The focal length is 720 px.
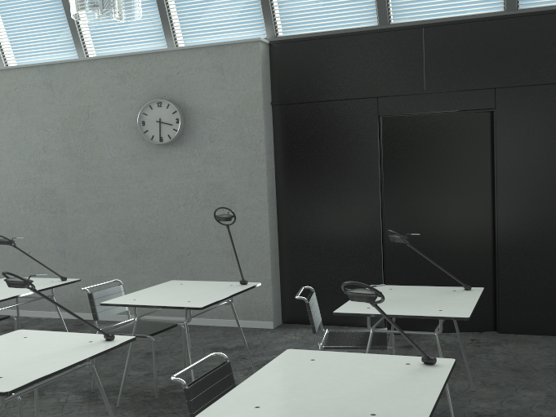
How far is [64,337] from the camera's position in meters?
3.44

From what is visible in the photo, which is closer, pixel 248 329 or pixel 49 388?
pixel 49 388

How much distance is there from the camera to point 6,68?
23.5ft

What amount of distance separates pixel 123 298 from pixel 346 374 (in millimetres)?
2173

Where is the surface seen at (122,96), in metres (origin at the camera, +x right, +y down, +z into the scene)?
(-1.45, -1.04, 6.75)

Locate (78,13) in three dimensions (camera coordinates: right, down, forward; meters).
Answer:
(-1.06, -1.04, 3.86)

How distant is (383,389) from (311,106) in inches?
163

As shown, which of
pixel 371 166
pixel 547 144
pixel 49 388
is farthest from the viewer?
pixel 371 166

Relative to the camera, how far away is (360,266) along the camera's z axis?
631cm

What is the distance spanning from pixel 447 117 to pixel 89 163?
335 cm

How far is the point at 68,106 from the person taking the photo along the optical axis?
6964 mm

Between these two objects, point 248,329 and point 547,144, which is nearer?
point 547,144

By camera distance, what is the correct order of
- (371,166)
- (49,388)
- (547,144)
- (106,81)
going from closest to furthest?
(49,388) → (547,144) → (371,166) → (106,81)

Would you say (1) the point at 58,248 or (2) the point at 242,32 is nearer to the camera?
(2) the point at 242,32

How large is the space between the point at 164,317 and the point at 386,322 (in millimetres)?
2073

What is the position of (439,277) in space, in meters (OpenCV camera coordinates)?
(1.33, 0.57, 5.99)

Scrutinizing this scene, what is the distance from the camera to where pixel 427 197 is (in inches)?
234

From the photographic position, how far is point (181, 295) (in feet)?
14.9

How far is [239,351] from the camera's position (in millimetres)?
5658

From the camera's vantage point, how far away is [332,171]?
249 inches

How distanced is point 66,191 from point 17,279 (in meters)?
4.23

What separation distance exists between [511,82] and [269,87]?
202 centimetres

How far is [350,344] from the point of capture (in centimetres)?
411
